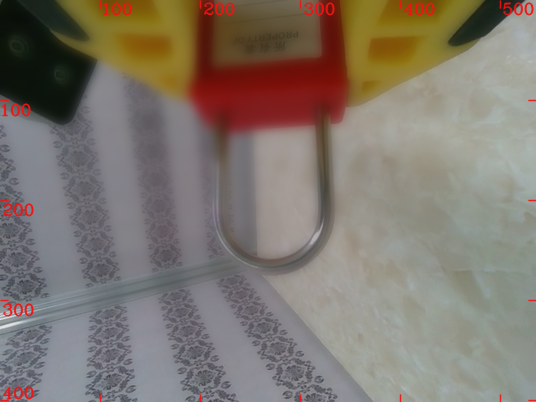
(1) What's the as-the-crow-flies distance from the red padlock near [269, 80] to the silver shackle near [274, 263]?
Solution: 4.3 cm
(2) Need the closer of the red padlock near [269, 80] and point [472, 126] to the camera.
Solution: the red padlock near [269, 80]
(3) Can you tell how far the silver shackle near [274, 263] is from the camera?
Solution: 7.6 cm
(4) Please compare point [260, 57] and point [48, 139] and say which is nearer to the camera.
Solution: point [260, 57]
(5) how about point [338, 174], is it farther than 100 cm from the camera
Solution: no
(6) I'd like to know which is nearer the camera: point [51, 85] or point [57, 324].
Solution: point [51, 85]
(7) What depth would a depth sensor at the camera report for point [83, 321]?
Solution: 65.2 cm
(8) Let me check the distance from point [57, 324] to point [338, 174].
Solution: 61.8 cm
